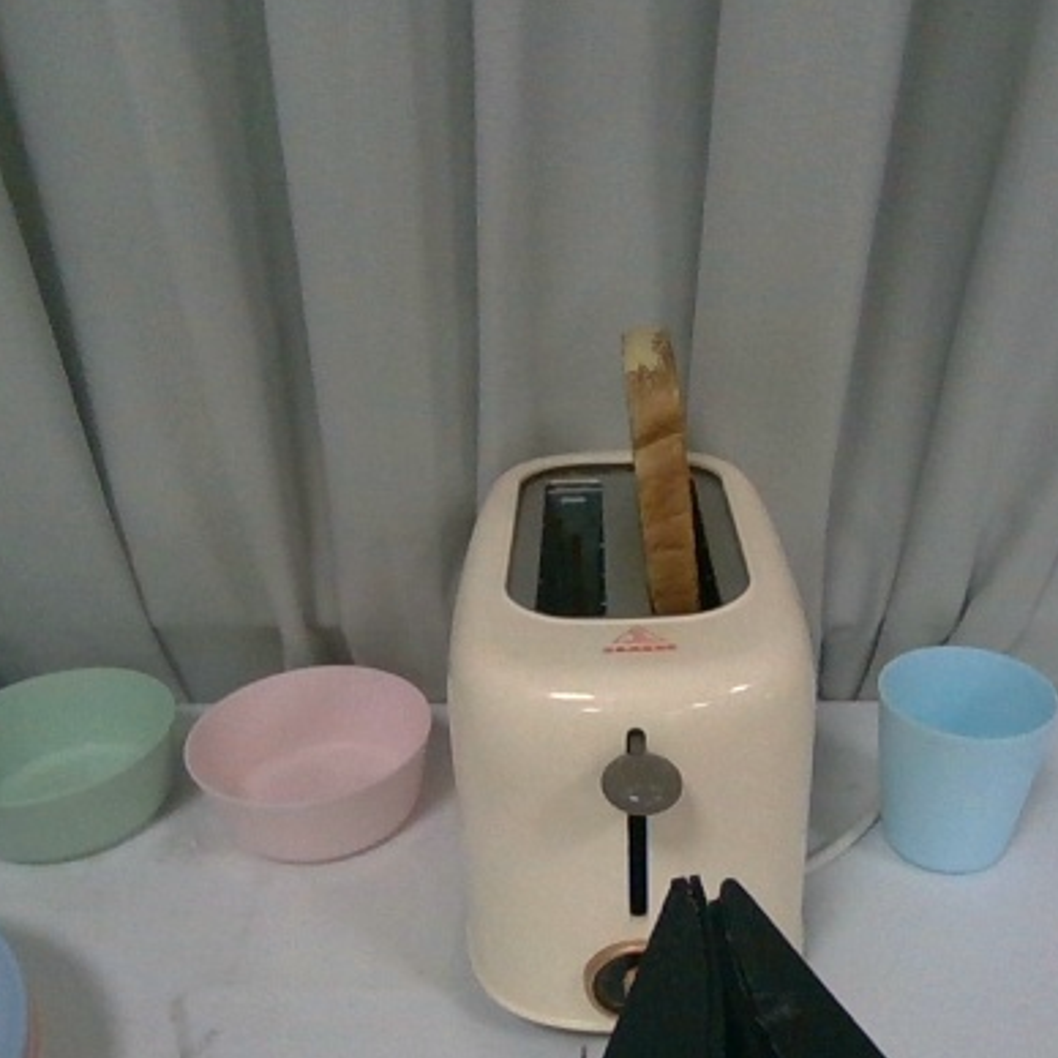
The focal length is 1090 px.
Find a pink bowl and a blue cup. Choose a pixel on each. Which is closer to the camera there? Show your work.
Pink bowl: at (309, 753), depth ≈ 57.9 cm
Blue cup: at (969, 713), depth ≈ 50.8 cm
Depths: 50.8 < 57.9
Closer: blue cup
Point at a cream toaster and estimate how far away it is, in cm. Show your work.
Pixel: (631, 745)
Opposite edges: (454, 741), (811, 741)
Size in the image = 811 − 454 = 357 px
Real size ≈ 12.1 cm
Depth = focal length × real size / size in the image = 1090 × 12.1 / 357 = 36.9 cm
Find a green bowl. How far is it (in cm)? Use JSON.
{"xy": [55, 767], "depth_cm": 57.3}
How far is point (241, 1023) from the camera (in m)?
0.432
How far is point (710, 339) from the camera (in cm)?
47.6
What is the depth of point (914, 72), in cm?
43.7
